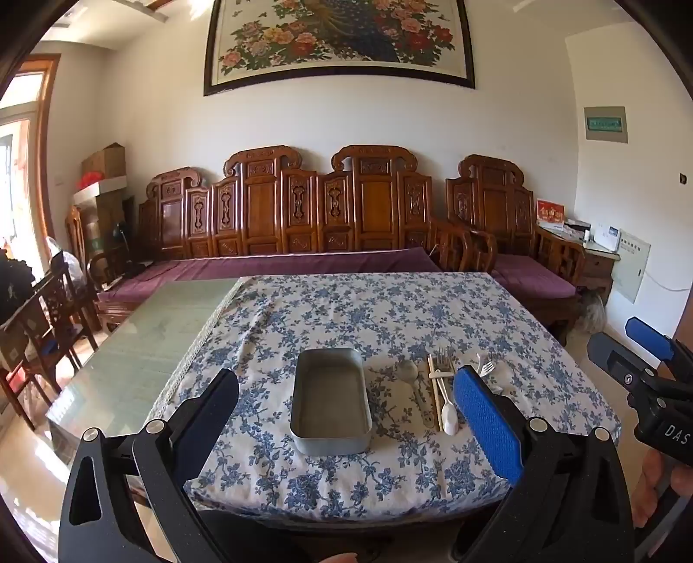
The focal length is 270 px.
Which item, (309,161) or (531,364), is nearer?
(531,364)

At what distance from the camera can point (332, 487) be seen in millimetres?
306

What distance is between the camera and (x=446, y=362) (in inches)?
21.25

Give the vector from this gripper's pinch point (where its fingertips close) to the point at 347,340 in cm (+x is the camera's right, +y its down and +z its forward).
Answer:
(0.3, 7.4, 49.5)

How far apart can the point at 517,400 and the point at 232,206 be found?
171.7cm

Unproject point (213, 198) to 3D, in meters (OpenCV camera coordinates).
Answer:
(-0.872, -0.631, 1.514)

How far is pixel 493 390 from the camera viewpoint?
1.489 feet

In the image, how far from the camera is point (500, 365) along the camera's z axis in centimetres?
51.5

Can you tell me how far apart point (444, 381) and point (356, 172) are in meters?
1.341

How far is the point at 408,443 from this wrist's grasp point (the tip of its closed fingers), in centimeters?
33.1

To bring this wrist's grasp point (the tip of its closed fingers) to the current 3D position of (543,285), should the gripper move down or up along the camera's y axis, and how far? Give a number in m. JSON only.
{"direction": "up", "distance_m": 0.083}

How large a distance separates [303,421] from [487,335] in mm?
493

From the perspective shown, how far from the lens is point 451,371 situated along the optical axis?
1.641 feet

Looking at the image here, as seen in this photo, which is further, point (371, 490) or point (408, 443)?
point (408, 443)

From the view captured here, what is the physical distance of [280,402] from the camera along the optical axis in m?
0.455

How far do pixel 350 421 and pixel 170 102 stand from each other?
2.207 meters

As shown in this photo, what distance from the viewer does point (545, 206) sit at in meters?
1.448

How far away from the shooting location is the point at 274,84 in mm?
1250

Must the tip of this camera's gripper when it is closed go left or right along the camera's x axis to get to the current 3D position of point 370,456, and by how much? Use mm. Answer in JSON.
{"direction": "right", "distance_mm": 38}

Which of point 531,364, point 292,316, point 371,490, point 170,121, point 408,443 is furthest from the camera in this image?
point 170,121

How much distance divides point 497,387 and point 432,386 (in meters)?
0.142

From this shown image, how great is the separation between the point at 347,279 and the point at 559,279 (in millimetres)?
1210

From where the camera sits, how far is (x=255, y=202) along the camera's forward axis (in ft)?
4.989

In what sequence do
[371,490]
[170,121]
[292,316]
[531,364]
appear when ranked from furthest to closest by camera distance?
[170,121] > [292,316] > [531,364] > [371,490]

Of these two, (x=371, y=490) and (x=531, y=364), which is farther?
(x=531, y=364)

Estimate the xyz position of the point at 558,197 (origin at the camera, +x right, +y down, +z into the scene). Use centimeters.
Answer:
(163.4, -74.6, 145.8)

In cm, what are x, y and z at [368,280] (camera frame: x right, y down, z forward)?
(7.7, -5.0, 92.3)
